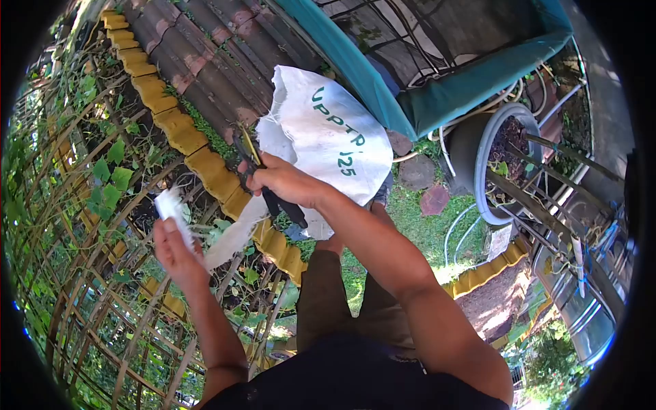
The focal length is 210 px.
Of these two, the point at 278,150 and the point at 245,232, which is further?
the point at 278,150

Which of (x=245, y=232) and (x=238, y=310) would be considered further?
(x=238, y=310)

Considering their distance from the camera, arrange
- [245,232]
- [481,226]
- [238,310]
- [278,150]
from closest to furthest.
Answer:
1. [245,232]
2. [278,150]
3. [238,310]
4. [481,226]

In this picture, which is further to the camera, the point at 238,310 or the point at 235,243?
the point at 238,310

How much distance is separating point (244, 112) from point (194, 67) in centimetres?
37.6

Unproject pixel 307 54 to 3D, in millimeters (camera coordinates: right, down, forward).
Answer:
(-56, -629, 737)

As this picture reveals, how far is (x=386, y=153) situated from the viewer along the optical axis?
25.61 inches

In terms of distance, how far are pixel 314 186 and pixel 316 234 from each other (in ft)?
0.78

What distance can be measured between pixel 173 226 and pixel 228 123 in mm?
872

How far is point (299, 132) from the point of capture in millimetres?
403

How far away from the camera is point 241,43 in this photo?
27.82 inches

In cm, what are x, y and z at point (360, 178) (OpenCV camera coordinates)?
(11.6, -6.5, 60.2)

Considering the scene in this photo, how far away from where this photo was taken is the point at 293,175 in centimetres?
30.1

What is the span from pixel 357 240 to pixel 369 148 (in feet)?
1.33

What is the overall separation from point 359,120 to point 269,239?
2.892ft

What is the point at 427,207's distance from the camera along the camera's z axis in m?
1.08

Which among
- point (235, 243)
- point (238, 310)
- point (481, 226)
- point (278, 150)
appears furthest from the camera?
point (481, 226)

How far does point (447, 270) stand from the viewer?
1404 mm

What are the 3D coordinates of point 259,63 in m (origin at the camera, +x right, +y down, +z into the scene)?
(-0.270, -0.613, 0.761)

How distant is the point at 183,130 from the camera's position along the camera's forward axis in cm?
85.2

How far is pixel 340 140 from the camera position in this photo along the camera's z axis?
0.49m

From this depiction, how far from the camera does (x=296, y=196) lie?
0.30m

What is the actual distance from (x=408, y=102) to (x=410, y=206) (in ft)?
2.36
